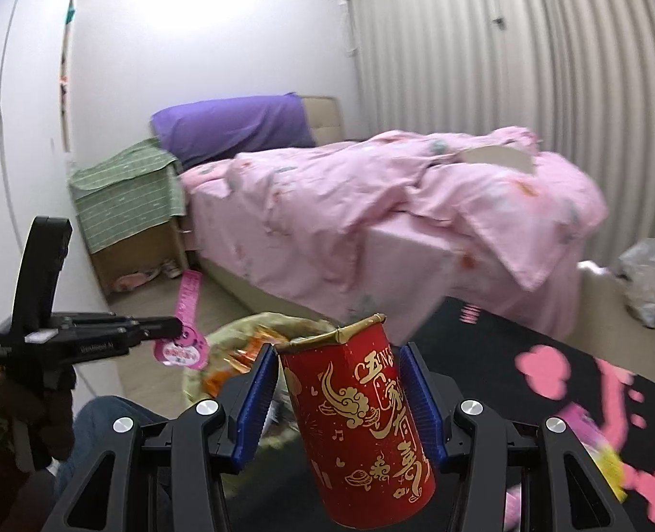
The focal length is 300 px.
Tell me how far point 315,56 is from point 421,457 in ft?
9.32

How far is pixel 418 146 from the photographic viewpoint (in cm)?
63.0

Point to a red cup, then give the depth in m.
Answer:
[367,439], 0.090 m

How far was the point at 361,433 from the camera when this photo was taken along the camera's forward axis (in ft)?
0.30

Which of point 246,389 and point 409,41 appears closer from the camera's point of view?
point 246,389

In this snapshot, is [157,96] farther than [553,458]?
Yes

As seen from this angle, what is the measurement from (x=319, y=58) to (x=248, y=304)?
2.23m

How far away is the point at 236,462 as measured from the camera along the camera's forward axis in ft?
0.19

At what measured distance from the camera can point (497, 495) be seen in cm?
3.9

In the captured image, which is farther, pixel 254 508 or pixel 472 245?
pixel 472 245

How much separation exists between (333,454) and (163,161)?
1678 millimetres

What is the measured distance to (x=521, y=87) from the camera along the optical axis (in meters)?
1.46

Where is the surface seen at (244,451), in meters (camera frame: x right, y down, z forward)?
(-0.022, 0.048, 0.065)

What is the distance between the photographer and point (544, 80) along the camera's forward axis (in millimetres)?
1295

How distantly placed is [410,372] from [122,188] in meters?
1.68

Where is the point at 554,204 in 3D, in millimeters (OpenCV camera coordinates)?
(340, -97, 347)

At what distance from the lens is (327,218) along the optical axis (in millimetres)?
591

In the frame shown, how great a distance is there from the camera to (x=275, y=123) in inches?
78.19
